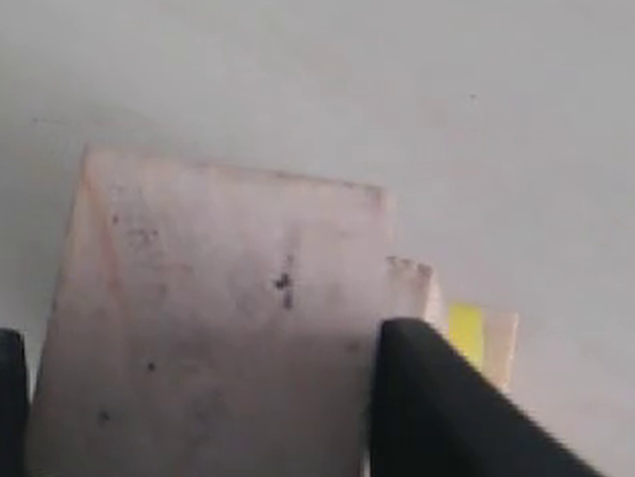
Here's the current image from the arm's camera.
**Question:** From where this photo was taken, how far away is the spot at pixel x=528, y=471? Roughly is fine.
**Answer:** 89 mm

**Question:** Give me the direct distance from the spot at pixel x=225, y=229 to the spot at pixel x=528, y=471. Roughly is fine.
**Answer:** 45 mm

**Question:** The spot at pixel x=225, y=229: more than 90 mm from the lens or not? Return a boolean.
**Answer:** True

